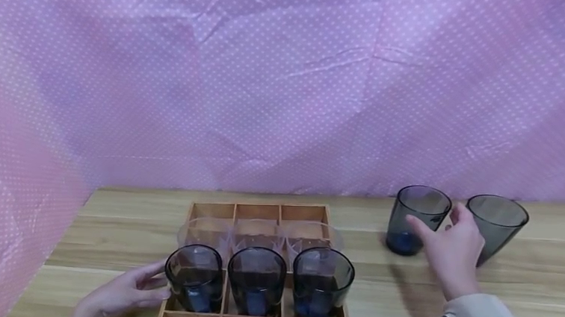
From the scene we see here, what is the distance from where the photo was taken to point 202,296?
44.1cm

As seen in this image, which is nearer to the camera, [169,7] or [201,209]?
[169,7]

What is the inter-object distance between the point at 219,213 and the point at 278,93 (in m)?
0.265

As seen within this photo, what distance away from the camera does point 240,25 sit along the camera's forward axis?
0.518 meters

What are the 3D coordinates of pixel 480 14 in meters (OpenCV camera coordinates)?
(0.234, -0.189, 0.493)

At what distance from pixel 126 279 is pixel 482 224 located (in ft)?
1.741

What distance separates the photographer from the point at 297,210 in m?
0.655

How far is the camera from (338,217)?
0.683m

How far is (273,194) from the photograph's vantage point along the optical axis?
744 millimetres

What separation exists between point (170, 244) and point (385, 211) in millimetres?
425

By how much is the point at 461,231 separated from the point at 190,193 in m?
0.500

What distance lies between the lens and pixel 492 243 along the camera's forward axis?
545mm

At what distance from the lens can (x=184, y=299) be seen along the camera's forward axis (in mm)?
453

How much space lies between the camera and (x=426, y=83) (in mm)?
552

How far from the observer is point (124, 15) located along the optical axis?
0.501 meters

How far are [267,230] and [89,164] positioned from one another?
41.4 centimetres

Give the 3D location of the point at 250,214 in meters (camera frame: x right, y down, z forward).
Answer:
(-0.060, 0.118, 0.648)

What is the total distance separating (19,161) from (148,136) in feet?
0.731

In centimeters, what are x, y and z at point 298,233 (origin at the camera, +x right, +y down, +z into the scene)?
(2.7, 14.2, 59.3)
